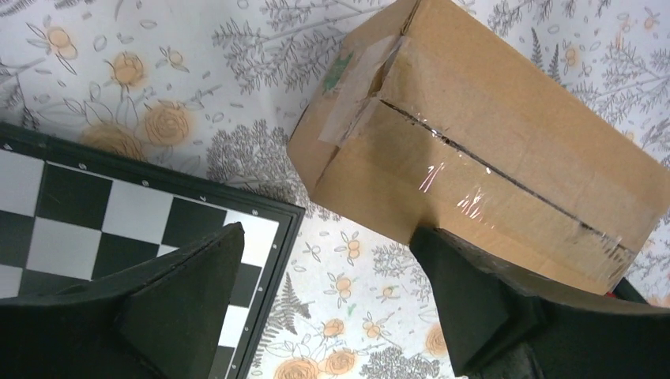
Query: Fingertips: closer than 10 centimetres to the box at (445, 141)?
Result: Yes.
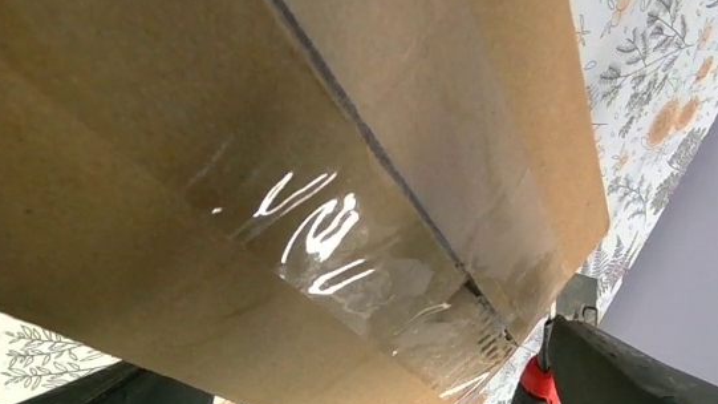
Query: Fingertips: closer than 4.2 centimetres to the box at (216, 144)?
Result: No.
